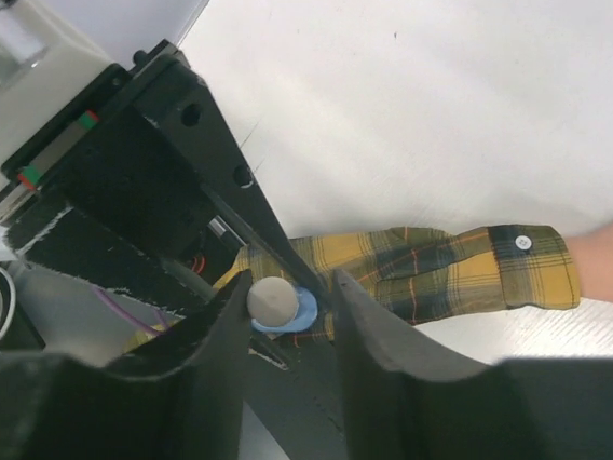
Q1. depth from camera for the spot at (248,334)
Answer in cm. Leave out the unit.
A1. 14.0

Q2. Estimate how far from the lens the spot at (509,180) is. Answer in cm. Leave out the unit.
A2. 40.9

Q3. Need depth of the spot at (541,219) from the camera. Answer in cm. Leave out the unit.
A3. 39.4

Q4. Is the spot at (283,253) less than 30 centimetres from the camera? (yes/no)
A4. Yes.

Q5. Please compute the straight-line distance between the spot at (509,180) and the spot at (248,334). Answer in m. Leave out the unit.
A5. 0.354

